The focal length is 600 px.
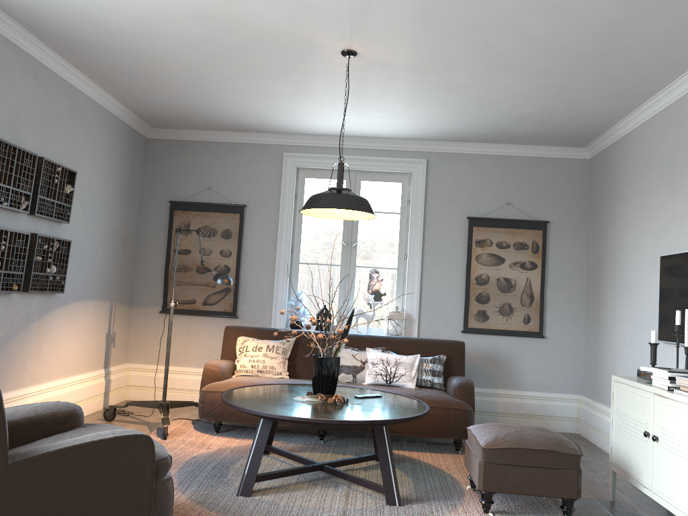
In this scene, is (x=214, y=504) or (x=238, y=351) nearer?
(x=214, y=504)

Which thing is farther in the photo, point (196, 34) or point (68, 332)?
point (68, 332)

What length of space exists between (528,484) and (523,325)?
108 inches

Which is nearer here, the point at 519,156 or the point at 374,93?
the point at 374,93

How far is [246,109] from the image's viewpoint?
17.2 feet

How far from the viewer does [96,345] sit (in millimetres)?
5286

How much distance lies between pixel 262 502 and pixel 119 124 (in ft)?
12.4

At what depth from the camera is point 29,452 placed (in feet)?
6.87

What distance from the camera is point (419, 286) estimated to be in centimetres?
582

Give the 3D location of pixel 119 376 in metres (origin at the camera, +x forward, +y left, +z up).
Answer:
(5.74, 2.16, -1.18)

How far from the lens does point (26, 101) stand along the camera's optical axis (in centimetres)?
406

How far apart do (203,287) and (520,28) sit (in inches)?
151

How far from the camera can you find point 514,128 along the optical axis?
533cm

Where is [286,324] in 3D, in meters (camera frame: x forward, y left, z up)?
(5.96, 0.57, -0.71)

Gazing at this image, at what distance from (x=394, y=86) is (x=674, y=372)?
2.68 metres

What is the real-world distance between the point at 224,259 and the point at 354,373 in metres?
1.88

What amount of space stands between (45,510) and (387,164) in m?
4.52

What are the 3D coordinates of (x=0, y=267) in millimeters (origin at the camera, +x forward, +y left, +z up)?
(3806, 2195, -87)

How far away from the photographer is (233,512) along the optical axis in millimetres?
3015

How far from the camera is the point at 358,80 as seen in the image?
14.5 feet

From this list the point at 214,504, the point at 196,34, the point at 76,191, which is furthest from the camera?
the point at 76,191

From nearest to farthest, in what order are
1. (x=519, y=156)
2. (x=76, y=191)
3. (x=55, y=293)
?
(x=55, y=293), (x=76, y=191), (x=519, y=156)

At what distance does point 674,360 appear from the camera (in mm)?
3997
